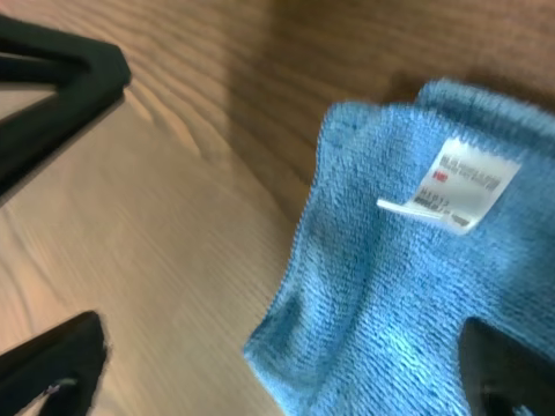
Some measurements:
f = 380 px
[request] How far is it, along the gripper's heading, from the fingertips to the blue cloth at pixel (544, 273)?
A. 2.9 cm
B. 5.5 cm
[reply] A
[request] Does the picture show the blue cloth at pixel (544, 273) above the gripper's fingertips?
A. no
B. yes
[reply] B
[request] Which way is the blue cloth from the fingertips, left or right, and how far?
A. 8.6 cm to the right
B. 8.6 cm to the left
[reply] A
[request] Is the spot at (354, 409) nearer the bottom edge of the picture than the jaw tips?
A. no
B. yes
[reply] B
